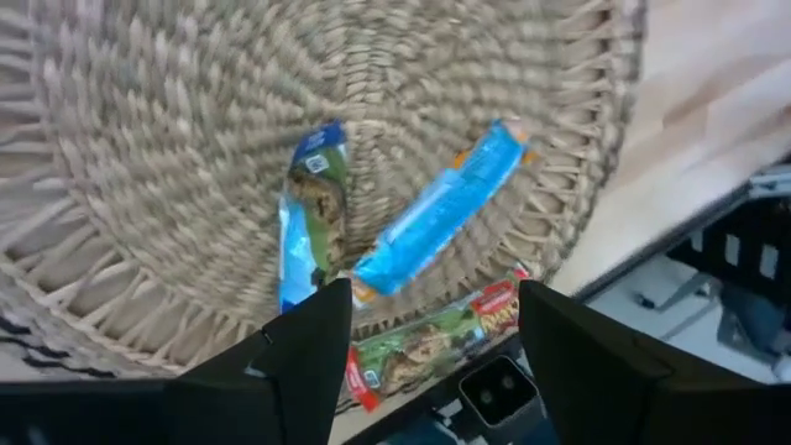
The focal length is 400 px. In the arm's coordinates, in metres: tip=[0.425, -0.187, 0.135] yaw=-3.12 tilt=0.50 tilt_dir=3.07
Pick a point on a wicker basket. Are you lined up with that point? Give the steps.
Wicker basket: at (166, 93)
Where the gripper would land: (331, 205)
Error right in the picture: about -0.056 m
Error up in the picture: about 0.049 m
Picture right, in the arm's axes = (cos(yaw), sin(yaw)) = (cos(-3.12), sin(-3.12)) = (-1.000, -0.022)
Picture up, in the arm's axes = (-sin(yaw), cos(yaw)) = (0.022, -1.000)
Move = error right * picture right + error up * picture up = -0.056 * (-1.000, -0.022) + 0.049 * (0.022, -1.000) = (0.057, -0.048) m
Goal = tip + move = (0.425, -0.187) + (0.057, -0.048) = (0.482, -0.235) m
Length of the move = sqrt(0.057^2 + (-0.048)^2) = 0.075 m
Lined up (within 0.02 m)? 0.075 >= 0.02, so no
